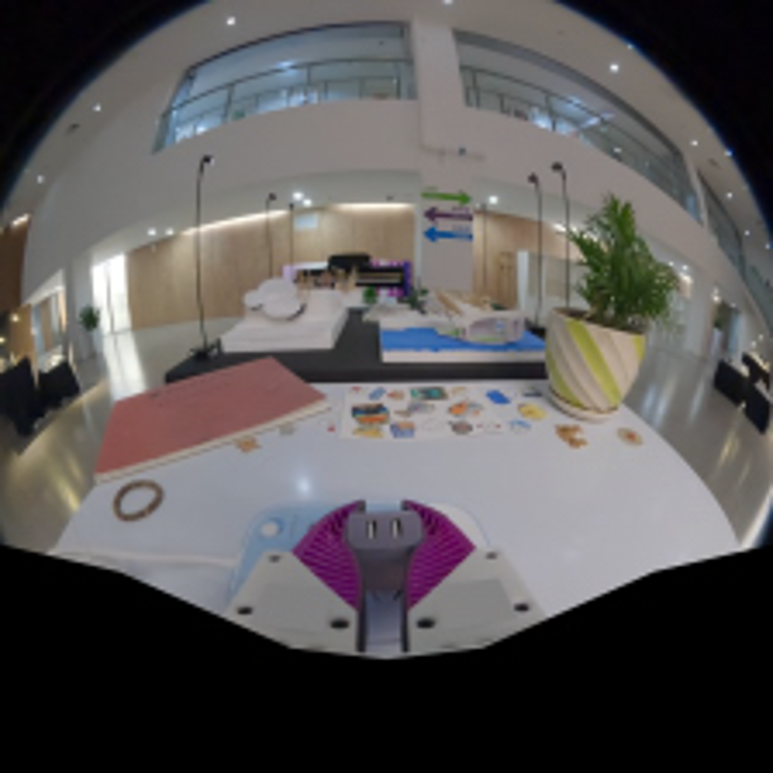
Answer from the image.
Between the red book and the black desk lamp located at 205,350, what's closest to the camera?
The red book is closest.
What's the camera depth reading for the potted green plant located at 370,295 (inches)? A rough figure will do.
The depth is 47 in.
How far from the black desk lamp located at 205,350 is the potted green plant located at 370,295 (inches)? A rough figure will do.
The distance is about 27 in.
